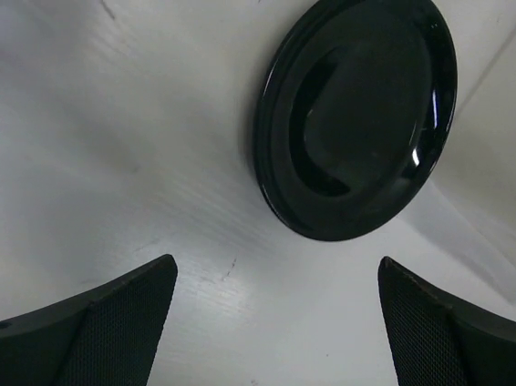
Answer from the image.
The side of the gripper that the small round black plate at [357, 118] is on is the right.
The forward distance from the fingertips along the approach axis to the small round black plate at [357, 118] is 3.8 in.
